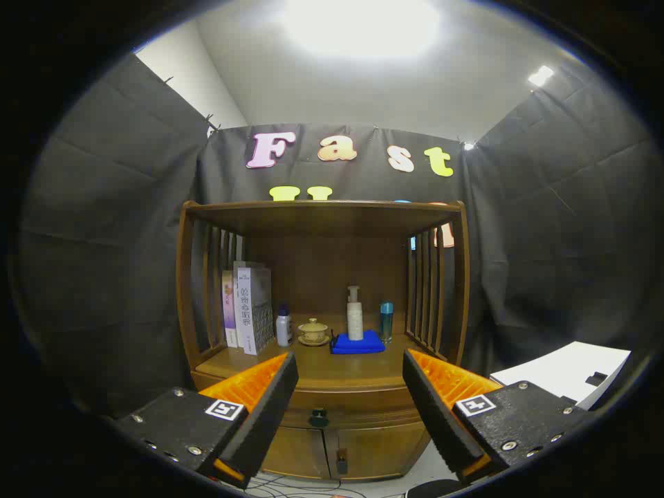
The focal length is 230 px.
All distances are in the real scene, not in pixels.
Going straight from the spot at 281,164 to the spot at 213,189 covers 0.439 meters.
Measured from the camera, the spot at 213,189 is 1.098 meters away.
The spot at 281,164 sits 1.276 meters from the camera.
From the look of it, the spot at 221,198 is 1.123 meters from the camera.
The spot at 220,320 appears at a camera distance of 0.492 meters.
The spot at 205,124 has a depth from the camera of 1.203 meters.
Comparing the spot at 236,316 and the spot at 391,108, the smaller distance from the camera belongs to the spot at 236,316.
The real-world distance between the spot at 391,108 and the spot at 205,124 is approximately 2.068 meters.
